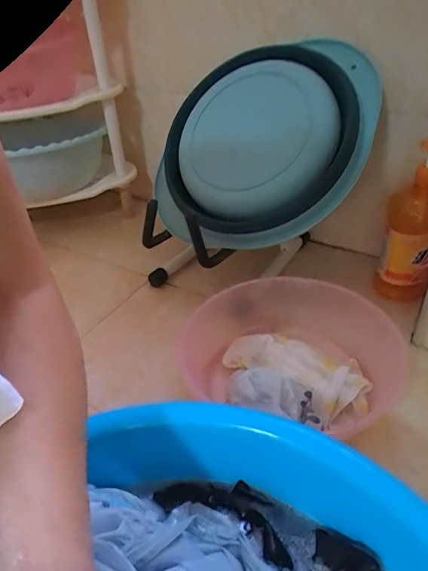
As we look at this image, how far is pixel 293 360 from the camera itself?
0.617 meters

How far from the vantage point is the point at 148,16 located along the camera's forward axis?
0.876 metres

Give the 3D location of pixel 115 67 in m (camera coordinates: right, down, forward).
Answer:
(-0.223, -0.495, 0.965)

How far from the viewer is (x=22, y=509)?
0.858ft

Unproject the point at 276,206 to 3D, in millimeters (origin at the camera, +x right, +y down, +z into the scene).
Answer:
(100, -127, 678)

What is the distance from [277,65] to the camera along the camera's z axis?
697 millimetres

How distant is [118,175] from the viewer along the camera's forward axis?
1.012 m

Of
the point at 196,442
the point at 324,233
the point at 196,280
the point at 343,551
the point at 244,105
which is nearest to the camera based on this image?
the point at 343,551

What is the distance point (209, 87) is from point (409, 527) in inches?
27.60

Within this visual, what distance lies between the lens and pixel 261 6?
0.744 meters

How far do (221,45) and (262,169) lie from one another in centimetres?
28.4

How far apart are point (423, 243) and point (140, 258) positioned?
65.0cm

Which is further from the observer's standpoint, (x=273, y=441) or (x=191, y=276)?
(x=191, y=276)

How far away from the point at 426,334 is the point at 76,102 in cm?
82.5

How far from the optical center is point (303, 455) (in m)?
0.374

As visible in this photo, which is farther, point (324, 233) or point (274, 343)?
point (324, 233)

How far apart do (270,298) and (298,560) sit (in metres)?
0.401

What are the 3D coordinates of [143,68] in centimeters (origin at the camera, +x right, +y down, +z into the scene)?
(-15.4, -47.3, 92.8)

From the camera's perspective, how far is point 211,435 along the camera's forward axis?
0.407 metres

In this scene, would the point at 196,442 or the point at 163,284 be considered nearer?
the point at 196,442

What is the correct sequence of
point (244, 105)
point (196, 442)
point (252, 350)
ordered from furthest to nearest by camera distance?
point (244, 105), point (252, 350), point (196, 442)

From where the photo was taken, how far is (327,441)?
0.370 m

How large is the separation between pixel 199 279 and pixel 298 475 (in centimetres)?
49.7
